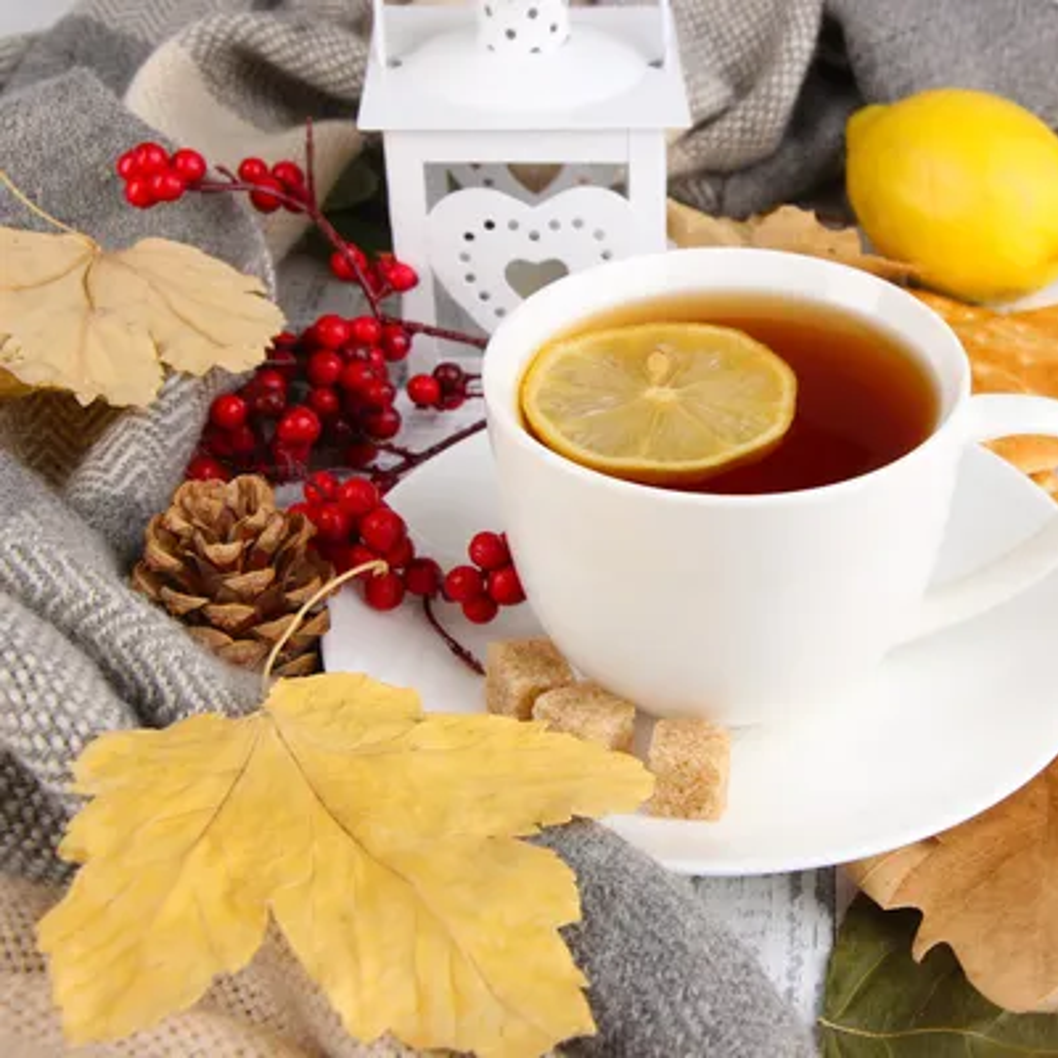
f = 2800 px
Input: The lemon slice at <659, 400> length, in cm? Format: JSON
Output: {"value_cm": 5.3}
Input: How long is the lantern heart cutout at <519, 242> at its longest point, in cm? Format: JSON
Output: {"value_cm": 4.9}
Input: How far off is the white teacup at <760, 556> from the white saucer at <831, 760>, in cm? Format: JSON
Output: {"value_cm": 5.0}
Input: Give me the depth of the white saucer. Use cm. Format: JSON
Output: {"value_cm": 54.2}
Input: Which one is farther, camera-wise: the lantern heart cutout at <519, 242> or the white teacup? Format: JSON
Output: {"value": "lantern heart cutout"}
